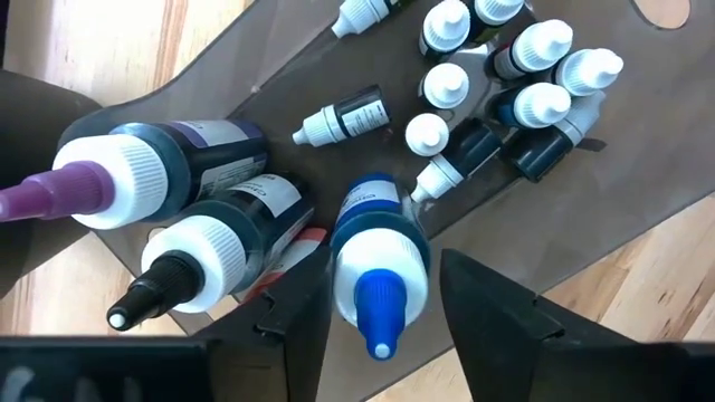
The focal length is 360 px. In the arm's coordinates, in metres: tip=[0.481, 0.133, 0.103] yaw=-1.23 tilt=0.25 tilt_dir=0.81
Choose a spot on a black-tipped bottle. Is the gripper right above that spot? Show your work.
Black-tipped bottle: at (196, 259)
Where the gripper would land: (393, 267)
Gap right in the image ≈ -0.057 m
Gap up in the image ≈ 0.004 m
Image right, in the arm's axes = (cos(yaw), sin(yaw)) = (cos(-1.23), sin(-1.23)) = (0.334, -0.942)
Image up, in the arm's axes = (-sin(yaw), cos(yaw)) = (0.942, 0.334)
Move = gap right * image right + gap up * image up = -0.057 * (0.334, -0.942) + 0.004 * (0.942, 0.334) = (-0.015, 0.055) m
Target = tip + move = (0.481, 0.133) + (-0.015, 0.055) = (0.466, 0.188) m
Distance to move = sqrt((-0.015)^2 + 0.055^2) = 0.057 m
Lined up (within 0.02 m)? 0.057 >= 0.02, so no
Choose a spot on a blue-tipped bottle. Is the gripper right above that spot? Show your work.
Blue-tipped bottle: at (379, 262)
Where the gripper would land: (393, 267)
Gap right in the image ≈ -0.004 m
Gap up in the image ≈ 0.006 m
Image right, in the arm's axes = (cos(yaw), sin(yaw)) = (cos(-1.23), sin(-1.23)) = (0.334, -0.942)
Image up, in the arm's axes = (-sin(yaw), cos(yaw)) = (0.942, 0.334)
Move = gap right * image right + gap up * image up = -0.004 * (0.334, -0.942) + 0.006 * (0.942, 0.334) = (0.004, 0.006) m
Target = tip + move = (0.481, 0.133) + (0.004, 0.006) = (0.485, 0.139) m
Distance to move = sqrt(0.004^2 + 0.006^2) = 0.007 m
Lined up (within 0.02 m)? 0.007 < 0.02, so yes
